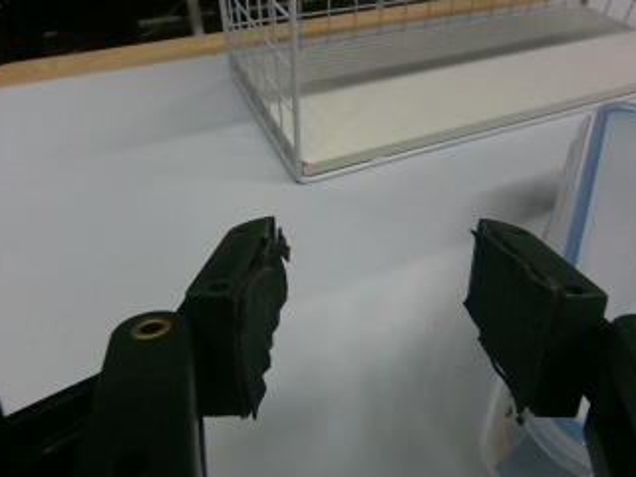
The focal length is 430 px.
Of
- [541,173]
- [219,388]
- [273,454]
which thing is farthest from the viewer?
[541,173]

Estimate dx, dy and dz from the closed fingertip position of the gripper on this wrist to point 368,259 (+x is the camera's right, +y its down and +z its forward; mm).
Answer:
(13, 9, 125)

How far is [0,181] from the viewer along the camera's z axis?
280 millimetres

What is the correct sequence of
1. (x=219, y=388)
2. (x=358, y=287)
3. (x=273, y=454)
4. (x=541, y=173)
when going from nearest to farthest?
1. (x=219, y=388)
2. (x=273, y=454)
3. (x=358, y=287)
4. (x=541, y=173)

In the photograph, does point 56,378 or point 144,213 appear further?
point 144,213

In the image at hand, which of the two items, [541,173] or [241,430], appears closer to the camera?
[241,430]

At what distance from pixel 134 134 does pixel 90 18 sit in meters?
1.747

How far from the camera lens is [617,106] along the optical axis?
0.704 feet

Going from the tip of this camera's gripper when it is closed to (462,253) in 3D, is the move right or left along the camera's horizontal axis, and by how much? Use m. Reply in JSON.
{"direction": "right", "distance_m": 0.066}

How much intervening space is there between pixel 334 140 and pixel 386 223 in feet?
0.229

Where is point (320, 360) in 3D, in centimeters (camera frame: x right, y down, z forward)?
(0.2, 5.5, 19.5)

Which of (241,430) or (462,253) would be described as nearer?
(241,430)

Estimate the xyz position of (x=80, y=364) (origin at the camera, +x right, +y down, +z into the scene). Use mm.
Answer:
(-105, 56, 194)

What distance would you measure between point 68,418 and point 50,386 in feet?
0.483

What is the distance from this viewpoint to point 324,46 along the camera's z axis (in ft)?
1.235

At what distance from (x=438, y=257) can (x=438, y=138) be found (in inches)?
4.01

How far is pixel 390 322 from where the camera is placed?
20.9 cm

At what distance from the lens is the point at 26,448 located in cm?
6.2

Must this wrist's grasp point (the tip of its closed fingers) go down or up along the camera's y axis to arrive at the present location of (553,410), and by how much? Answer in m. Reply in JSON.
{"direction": "down", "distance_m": 0.030}

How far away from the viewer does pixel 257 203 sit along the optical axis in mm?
266

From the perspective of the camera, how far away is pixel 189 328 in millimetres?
72

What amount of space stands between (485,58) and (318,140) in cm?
18.9

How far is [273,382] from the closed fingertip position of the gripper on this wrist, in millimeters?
104

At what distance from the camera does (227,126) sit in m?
0.322

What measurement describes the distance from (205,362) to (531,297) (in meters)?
0.061

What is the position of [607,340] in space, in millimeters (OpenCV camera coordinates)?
(49, 17, 70)

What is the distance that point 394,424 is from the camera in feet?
0.578
